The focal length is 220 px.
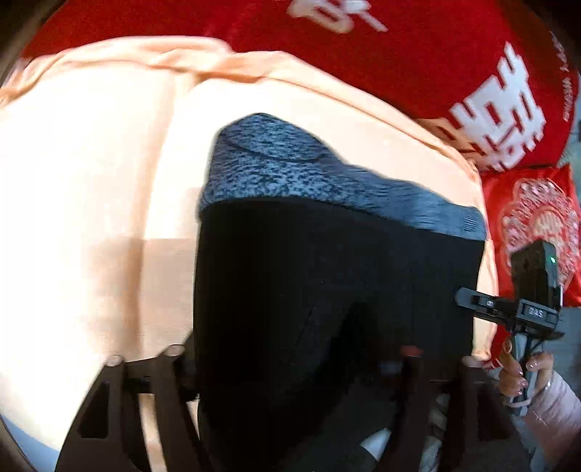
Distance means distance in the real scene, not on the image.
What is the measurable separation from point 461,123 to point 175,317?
0.485 meters

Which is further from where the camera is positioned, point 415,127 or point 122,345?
point 415,127

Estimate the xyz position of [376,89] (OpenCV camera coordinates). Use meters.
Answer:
(0.119, -0.223, 0.245)

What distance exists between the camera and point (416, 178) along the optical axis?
274 mm

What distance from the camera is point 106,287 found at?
122 millimetres

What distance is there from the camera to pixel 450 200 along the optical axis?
316 millimetres

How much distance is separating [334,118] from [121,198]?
0.769 feet

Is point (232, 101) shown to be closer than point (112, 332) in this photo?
No

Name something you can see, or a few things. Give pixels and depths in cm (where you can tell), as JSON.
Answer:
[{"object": "red blanket", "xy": [418, 55]}, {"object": "grey-blue speckled waistband", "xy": [276, 171], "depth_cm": 10.4}]

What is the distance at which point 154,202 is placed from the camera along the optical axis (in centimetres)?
15.8

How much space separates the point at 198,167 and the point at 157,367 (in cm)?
16.2

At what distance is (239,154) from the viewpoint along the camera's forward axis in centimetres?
10.2

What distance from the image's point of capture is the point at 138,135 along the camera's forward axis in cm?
14.7

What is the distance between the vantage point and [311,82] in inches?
8.52

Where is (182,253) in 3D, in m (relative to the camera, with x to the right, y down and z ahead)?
(-0.084, 0.005, 0.157)

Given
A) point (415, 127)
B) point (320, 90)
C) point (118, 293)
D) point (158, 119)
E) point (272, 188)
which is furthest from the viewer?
point (415, 127)

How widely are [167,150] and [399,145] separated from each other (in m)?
0.291

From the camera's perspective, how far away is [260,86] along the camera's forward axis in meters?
0.199
